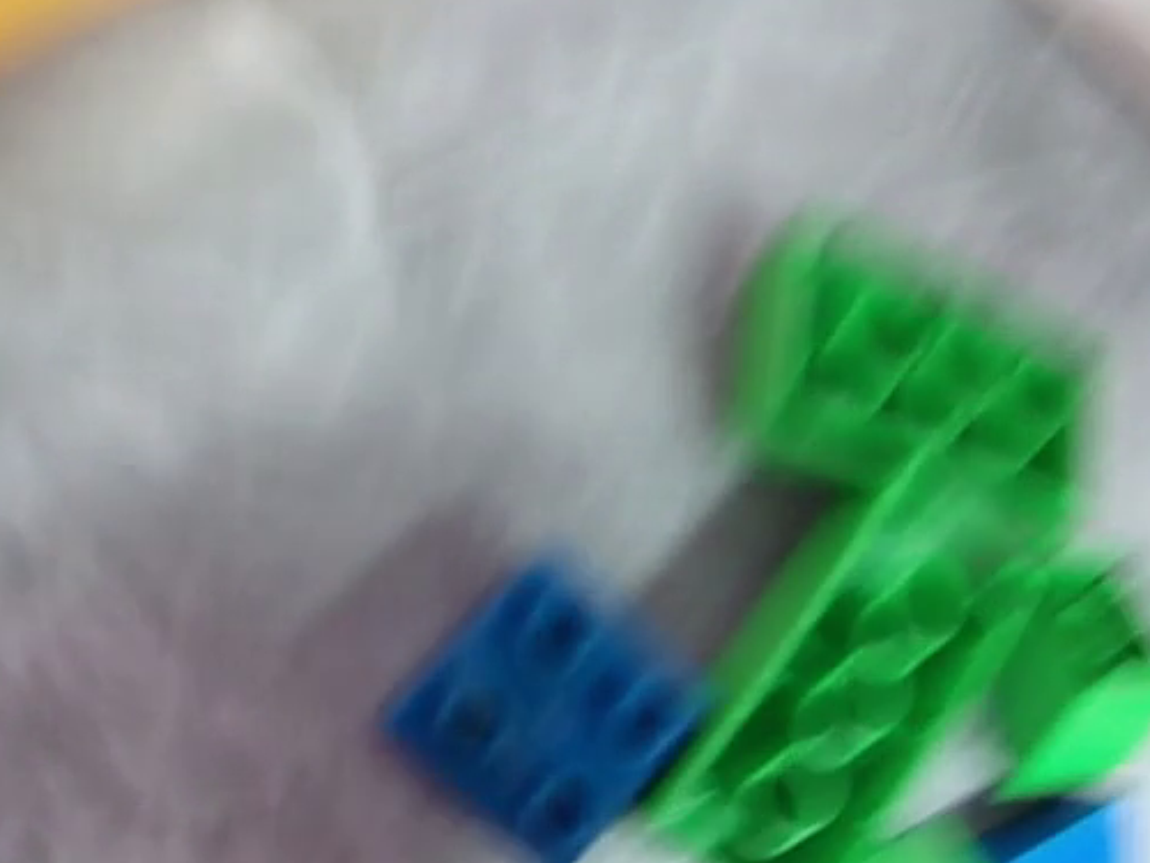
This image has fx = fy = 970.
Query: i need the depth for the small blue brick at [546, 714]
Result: Approximately 0.122 meters
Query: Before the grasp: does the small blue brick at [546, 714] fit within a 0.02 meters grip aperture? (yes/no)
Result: No
